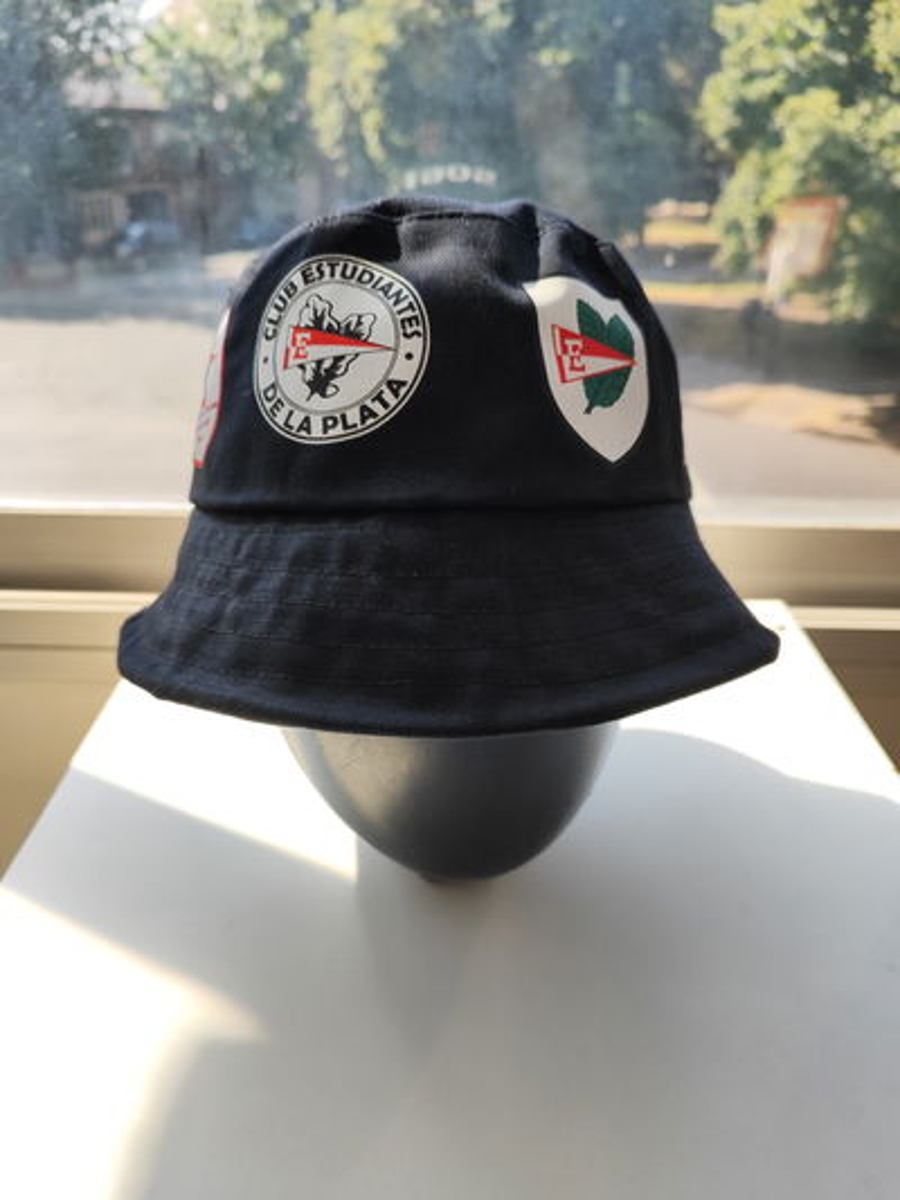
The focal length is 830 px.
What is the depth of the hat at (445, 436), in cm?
32.3
